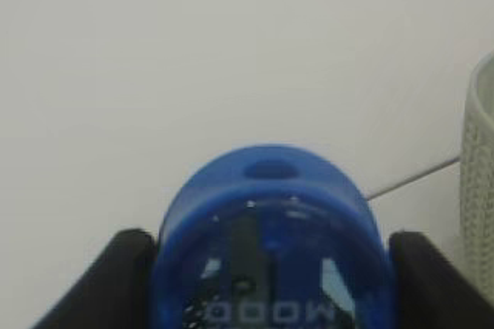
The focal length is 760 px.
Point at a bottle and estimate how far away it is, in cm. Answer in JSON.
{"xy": [272, 281], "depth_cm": 10.7}
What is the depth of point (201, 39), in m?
0.438
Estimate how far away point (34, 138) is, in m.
0.368
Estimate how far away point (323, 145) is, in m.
0.368
